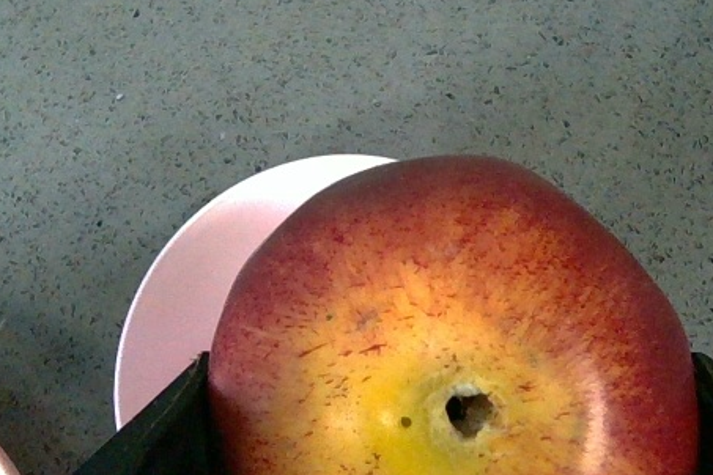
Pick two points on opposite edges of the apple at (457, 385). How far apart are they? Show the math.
Real size ≈ 6.4 cm
Edges: (210, 385), (693, 385)
Size in pixels = 693 - 210 = 483 px
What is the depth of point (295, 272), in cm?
8.2
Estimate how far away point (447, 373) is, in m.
0.075
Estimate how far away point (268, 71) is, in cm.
26.1
